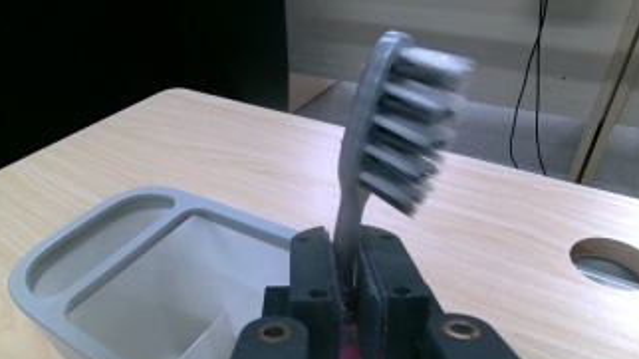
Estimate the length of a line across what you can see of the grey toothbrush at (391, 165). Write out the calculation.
Real size ≈ 1.8 cm
Edges: (342, 151), (429, 177)
Apparent size = √((429 - 342)² + (177 - 151)²) = 91 px
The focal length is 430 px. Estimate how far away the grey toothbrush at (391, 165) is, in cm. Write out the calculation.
Depth = focal length × real size / apparent size = 430 × 1.8 / 91 = 8.5 cm
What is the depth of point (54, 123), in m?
1.125
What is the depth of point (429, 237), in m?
0.325
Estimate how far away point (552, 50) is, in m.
1.239
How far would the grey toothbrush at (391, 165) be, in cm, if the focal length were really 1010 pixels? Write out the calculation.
Depth = focal length × real size / apparent size = 1010 × 1.8 / 91 = 20.0 cm
